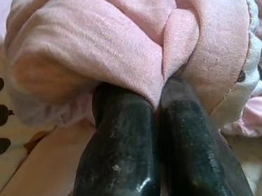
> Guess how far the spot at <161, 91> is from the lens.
7.5 centimetres
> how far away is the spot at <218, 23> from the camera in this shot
10.0 centimetres
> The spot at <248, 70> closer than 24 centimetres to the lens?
yes
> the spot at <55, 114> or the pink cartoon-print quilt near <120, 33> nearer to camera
the pink cartoon-print quilt near <120, 33>
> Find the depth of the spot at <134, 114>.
6.4 centimetres
